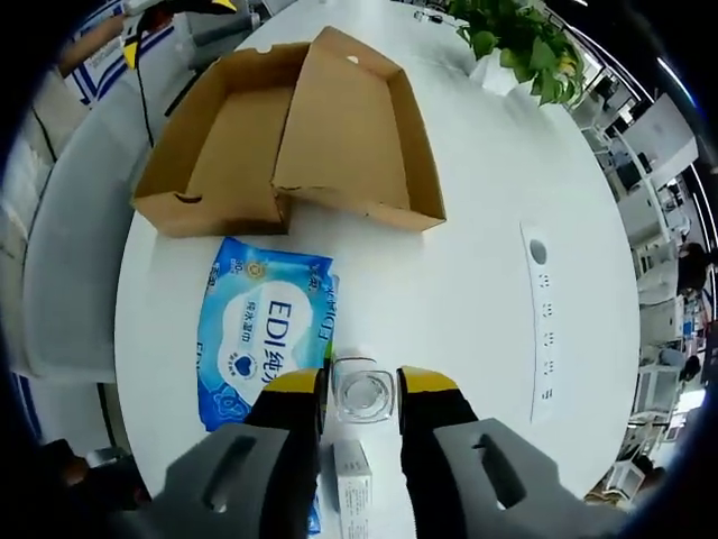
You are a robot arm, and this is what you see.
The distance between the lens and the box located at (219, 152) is 26 centimetres.
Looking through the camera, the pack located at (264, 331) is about 17 centimetres away.
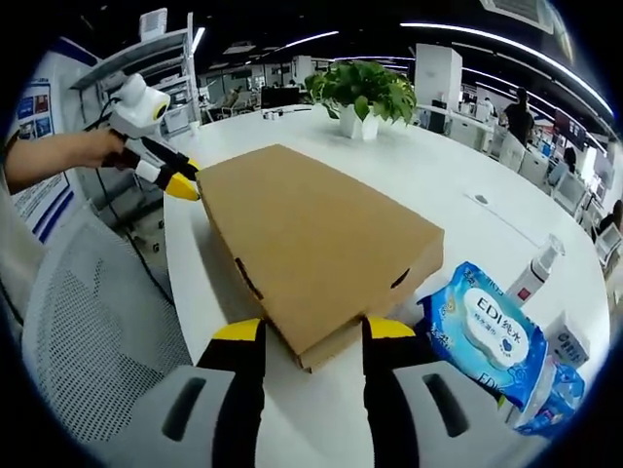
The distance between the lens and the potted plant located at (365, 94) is 51 centimetres.
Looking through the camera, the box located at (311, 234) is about 15 centimetres away.
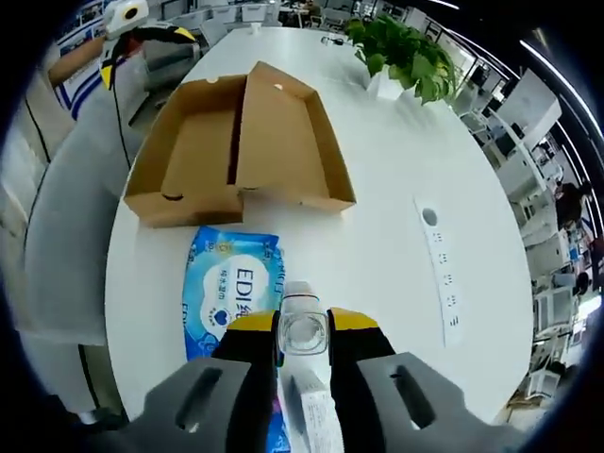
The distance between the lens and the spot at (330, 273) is 27 centimetres.
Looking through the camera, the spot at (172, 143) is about 31 centimetres away.
